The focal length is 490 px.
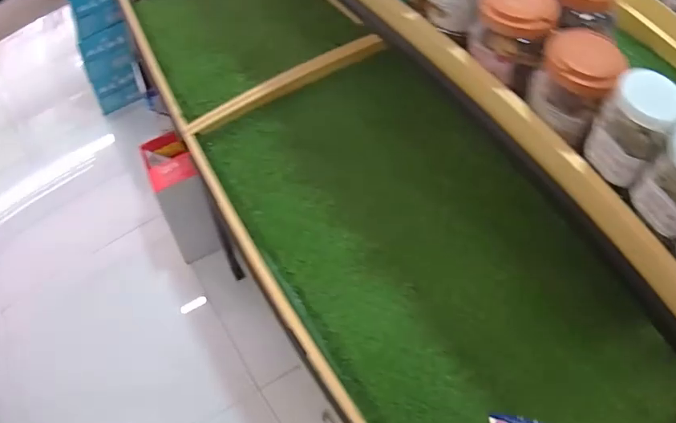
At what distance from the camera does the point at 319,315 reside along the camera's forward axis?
895 millimetres

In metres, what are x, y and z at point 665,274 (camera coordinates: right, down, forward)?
(0.351, 0.057, 0.443)

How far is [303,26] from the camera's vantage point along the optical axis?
4.728 feet

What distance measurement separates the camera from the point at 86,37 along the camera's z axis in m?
1.872

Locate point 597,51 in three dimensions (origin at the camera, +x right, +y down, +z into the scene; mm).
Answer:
(281, -194, 484)

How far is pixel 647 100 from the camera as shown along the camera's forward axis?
0.402m

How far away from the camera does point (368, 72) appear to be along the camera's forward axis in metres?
1.140

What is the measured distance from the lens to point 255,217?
1038mm

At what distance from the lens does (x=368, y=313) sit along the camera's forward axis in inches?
34.91

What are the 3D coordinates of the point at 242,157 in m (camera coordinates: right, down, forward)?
(-0.222, -0.127, 1.125)

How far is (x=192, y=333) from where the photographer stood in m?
1.532

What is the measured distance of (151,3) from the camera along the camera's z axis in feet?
5.368
